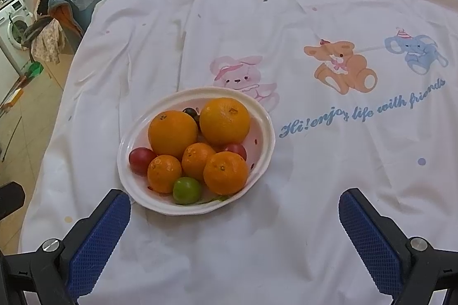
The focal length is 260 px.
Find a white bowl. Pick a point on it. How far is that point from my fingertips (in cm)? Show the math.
Where the fingertips would meet: pixel (237, 189), depth ≈ 12.9 cm
White bowl: pixel (259, 143), depth ≈ 30.5 cm
Forward = object depth − fingertip depth = 30.5 − 12.9 = 17.6 cm
Right of the fingertips ≈ 2.8 cm
Down from the fingertips ≈ -0.8 cm
Total distance = √(forward² + right² + down²) = √(17.6² + 2.8² + (-0.8)²) = 17.8 cm
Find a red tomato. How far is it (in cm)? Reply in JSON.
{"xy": [140, 158], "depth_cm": 29.0}
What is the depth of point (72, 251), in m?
0.062
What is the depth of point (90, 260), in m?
0.068
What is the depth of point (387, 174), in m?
0.242
